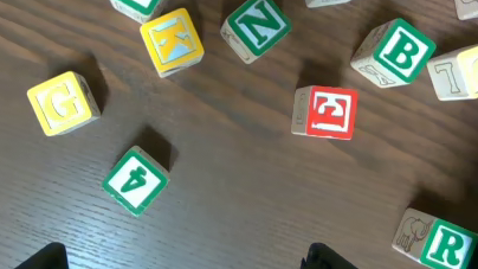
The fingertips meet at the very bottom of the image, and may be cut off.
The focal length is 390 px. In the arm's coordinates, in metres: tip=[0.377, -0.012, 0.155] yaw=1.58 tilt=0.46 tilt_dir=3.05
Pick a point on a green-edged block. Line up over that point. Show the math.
Green-edged block: at (136, 181)
Where the gripper would land: (169, 187)
Error right in the image ~ -0.019 m
Error up in the image ~ 0.003 m
Image right, in the arm's axes = (cos(yaw), sin(yaw)) = (cos(1.58), sin(1.58)) = (-0.009, 1.000)
Image up, in the arm's axes = (-sin(yaw), cos(yaw)) = (-1.000, -0.009)
Move = error right * image right + error up * image up = -0.019 * (-0.009, 1.000) + 0.003 * (-1.000, -0.009) = (-0.003, -0.019) m
Goal = tip + move = (0.377, -0.012) + (-0.003, -0.019) = (0.374, -0.031) m
Distance to move = sqrt((-0.003)**2 + (-0.019)**2) = 0.019 m
Lined up already (within 0.02 m)? 0.019 < 0.02, so yes
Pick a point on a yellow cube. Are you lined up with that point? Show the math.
Yellow cube: at (170, 36)
Where the gripper would land: (169, 187)
Error right in the image ~ 0.001 m
Error up in the image ~ 0.089 m
Image right, in the arm's axes = (cos(yaw), sin(yaw)) = (cos(1.58), sin(1.58)) = (-0.009, 1.000)
Image up, in the arm's axes = (-sin(yaw), cos(yaw)) = (-1.000, -0.009)
Move = error right * image right + error up * image up = 0.001 * (-0.009, 1.000) + 0.089 * (-1.000, -0.009) = (-0.089, 0.000) m
Goal = tip + move = (0.377, -0.012) + (-0.089, 0.000) = (0.288, -0.012) m
Distance to move = sqrt((-0.089)**2 + 0.000**2) = 0.089 m
Lined up (within 0.02 m)? 0.089 >= 0.02, so no
